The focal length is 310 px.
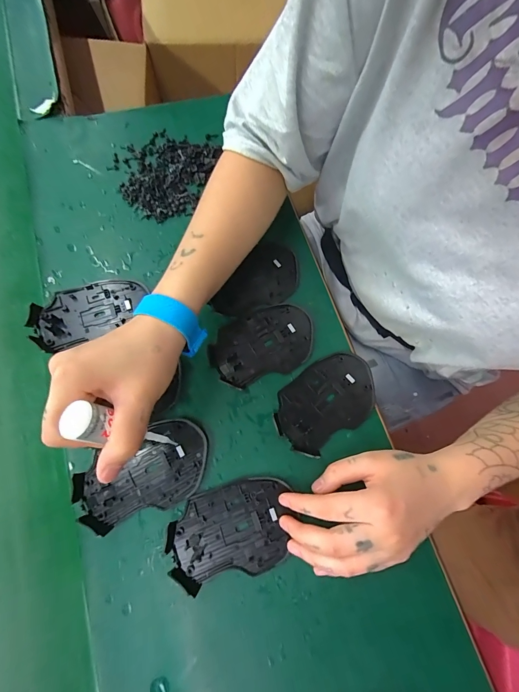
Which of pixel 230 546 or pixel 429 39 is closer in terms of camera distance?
pixel 429 39

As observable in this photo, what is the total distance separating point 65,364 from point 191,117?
39.4 centimetres

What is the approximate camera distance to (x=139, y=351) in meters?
0.216

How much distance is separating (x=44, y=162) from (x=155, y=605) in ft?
1.642

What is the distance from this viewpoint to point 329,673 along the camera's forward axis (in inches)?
9.73

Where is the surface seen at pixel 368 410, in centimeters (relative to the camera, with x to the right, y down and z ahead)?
(11.1, 6.6, 31.4)

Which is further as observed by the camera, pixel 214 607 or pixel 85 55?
pixel 85 55

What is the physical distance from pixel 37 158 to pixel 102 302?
0.230m

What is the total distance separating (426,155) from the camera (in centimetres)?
19.9

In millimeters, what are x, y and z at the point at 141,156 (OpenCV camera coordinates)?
(-149, -239, 390)

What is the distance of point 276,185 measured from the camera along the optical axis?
1.016 feet

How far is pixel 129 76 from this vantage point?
739 mm

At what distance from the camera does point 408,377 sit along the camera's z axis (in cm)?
44.7

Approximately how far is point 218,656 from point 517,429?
1.078 feet

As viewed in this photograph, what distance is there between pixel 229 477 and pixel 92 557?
13.0 centimetres

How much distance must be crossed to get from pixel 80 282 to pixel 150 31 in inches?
30.01

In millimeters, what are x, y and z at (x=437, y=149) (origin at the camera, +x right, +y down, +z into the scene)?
(110, -122, 191)

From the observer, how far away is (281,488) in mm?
283

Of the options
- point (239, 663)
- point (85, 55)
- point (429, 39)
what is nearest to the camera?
point (429, 39)

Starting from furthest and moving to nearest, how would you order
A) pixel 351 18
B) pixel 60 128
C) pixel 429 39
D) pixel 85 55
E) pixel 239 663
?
1. pixel 85 55
2. pixel 60 128
3. pixel 239 663
4. pixel 351 18
5. pixel 429 39

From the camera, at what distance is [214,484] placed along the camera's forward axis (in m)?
0.284

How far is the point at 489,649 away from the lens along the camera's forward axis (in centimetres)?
52.9

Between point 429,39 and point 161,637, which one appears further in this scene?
point 161,637
